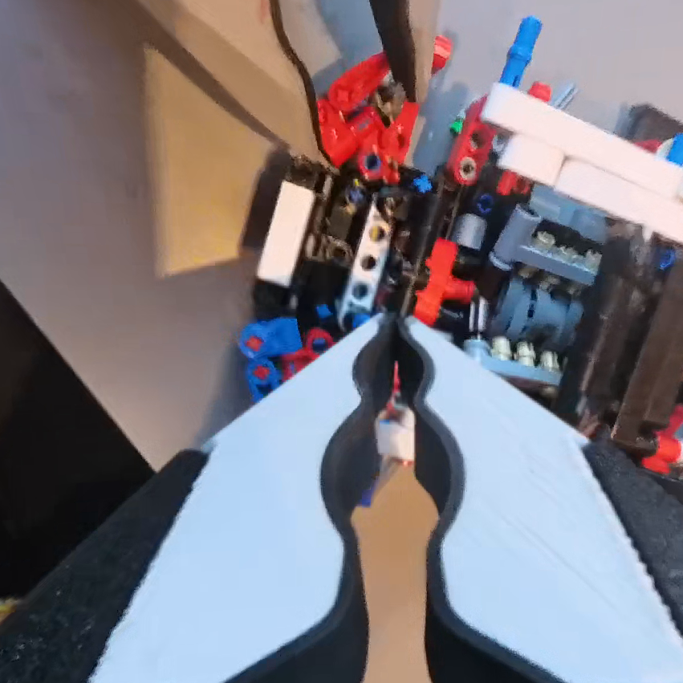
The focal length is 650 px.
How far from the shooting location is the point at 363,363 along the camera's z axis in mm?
122

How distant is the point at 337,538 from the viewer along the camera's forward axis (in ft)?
0.26

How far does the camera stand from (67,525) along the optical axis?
28.8 cm

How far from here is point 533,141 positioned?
156 mm

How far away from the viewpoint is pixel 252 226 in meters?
0.19

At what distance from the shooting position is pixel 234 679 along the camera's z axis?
63 millimetres

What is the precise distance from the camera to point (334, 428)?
10.1 centimetres

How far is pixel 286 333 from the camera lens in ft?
0.56
